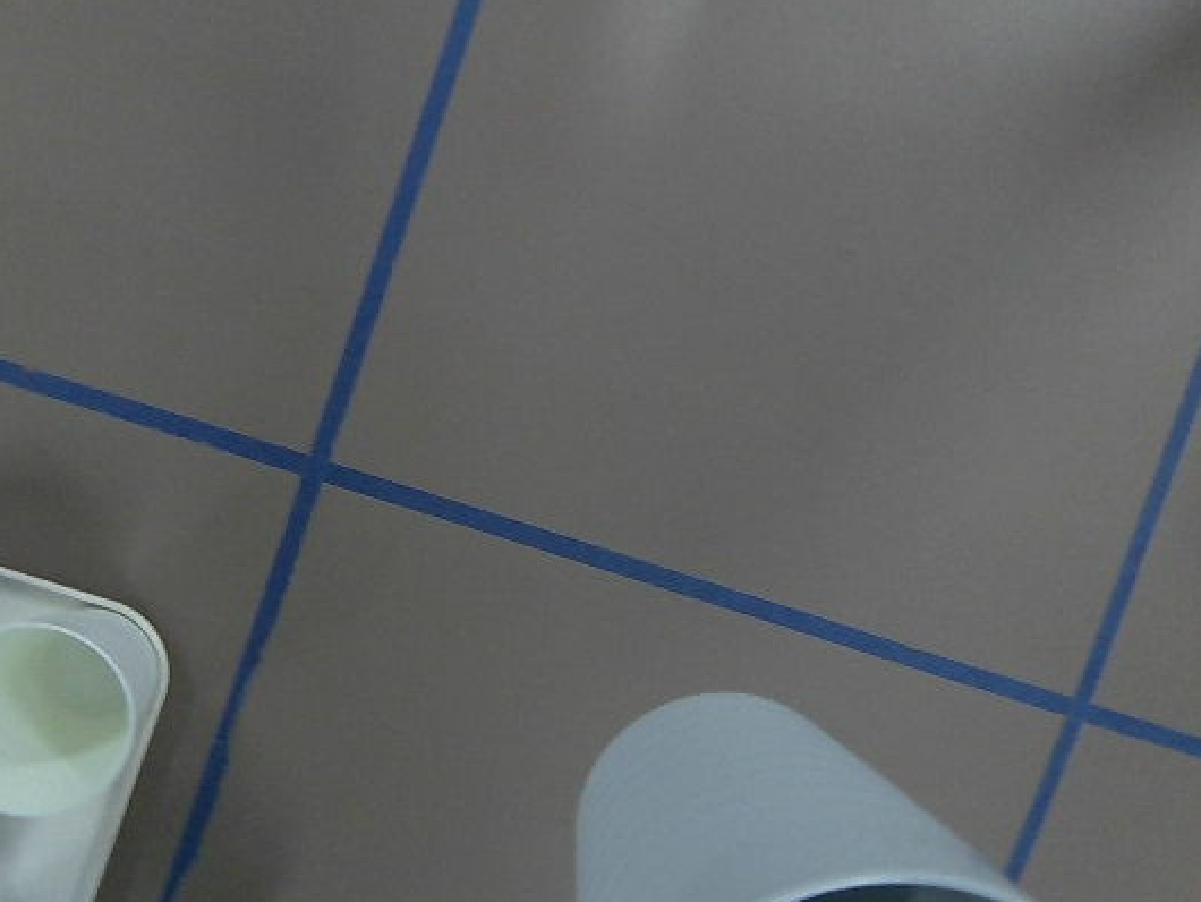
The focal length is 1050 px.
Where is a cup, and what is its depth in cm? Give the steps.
Pixel: (3, 715)
Endpoints: (29, 622), (64, 809)
Size in the image = √((64 - 29)² + (809 - 622)²) = 190 px
Actual size ≈ 8.3 cm
Distance from the camera = focal length × actual size / size in the image = 1050 × 8.3 / 190 = 45.9 cm
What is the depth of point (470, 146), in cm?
48.9
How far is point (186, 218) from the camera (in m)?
0.465
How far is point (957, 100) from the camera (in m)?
0.547
